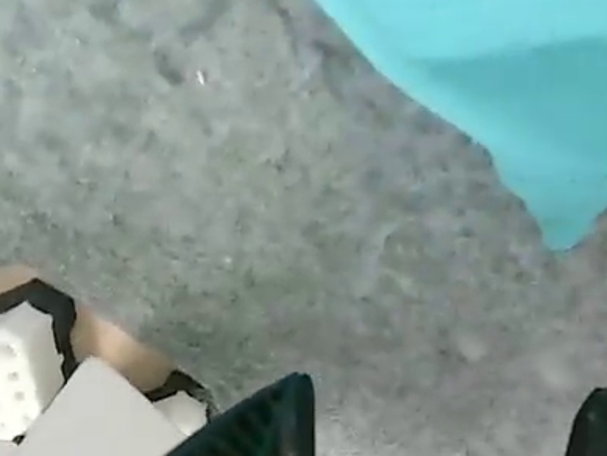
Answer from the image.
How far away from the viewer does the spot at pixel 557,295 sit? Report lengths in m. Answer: ~0.189 m
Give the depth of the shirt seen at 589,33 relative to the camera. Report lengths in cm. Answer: ~15.6 cm
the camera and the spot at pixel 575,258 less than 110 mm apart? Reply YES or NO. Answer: NO
